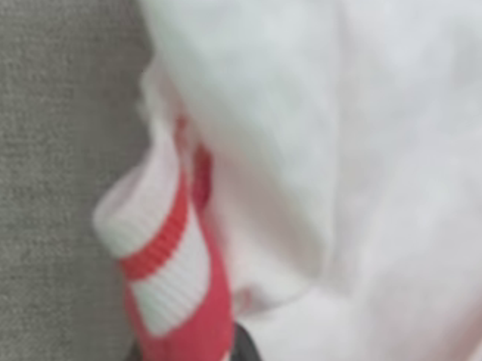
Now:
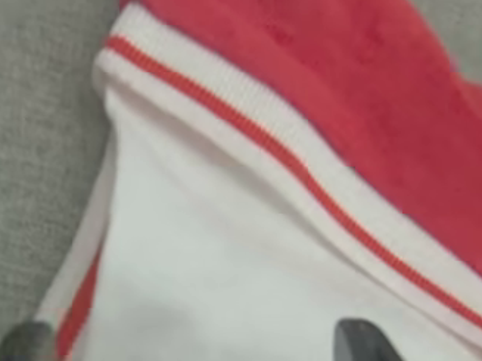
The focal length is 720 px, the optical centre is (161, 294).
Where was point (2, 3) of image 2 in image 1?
out of view
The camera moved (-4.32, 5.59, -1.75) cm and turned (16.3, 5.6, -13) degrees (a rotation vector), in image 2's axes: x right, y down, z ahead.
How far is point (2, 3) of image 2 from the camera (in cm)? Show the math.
Same point in image 1: out of view, so can't triangulate
Depth by eye ≈ 14.2 cm
